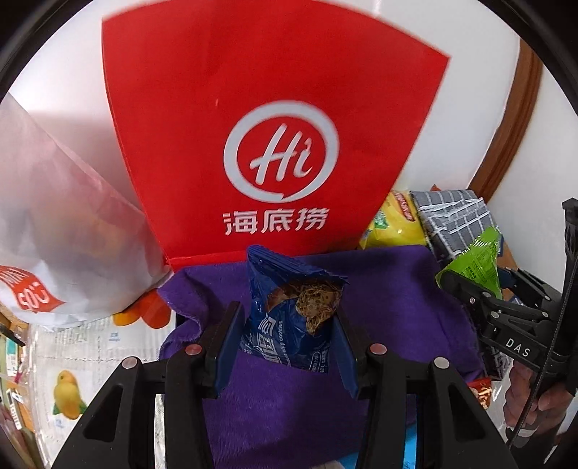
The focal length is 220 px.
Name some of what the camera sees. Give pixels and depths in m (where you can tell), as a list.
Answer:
- blue chocolate chip cookie packet (289, 310): 0.103 m
- green packet (477, 260)
- fruit-print table cover (72, 368)
- red paper bag (267, 119): 0.122 m
- white plastic bag (61, 231)
- purple cloth (390, 289): 0.264 m

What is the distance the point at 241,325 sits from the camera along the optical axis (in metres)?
0.106

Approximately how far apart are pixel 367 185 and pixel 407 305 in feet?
0.554

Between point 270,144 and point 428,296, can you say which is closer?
point 270,144

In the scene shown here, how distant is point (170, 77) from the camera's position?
3.20 inches

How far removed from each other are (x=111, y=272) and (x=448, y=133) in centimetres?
55.4

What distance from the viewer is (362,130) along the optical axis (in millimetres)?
138

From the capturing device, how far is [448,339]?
21.5 cm

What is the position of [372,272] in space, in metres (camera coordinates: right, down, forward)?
(0.114, 0.028, 0.272)

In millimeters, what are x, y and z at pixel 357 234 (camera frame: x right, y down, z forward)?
(83, -18, 243)

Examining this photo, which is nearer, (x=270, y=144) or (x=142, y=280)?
(x=270, y=144)

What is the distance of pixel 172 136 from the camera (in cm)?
11.2

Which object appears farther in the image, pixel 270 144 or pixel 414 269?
pixel 414 269

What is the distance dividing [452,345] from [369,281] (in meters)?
0.150

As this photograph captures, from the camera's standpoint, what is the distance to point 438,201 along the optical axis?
12.59 inches

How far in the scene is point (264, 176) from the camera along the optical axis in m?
0.159

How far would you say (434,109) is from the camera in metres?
0.252

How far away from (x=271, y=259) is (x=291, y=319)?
0.101ft
